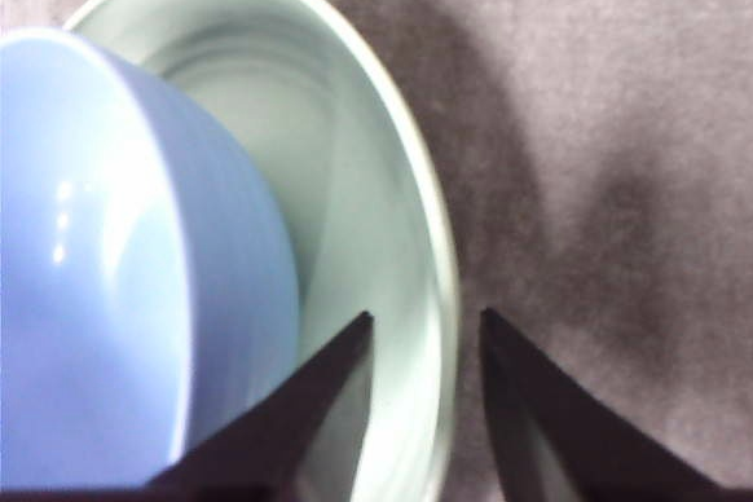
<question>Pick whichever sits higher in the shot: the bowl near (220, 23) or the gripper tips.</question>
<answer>The bowl near (220, 23).</answer>
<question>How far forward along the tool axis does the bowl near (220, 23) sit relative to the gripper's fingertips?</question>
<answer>About 7.1 cm.</answer>
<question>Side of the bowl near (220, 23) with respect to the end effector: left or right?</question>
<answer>Left.</answer>
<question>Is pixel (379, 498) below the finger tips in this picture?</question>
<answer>Yes.</answer>
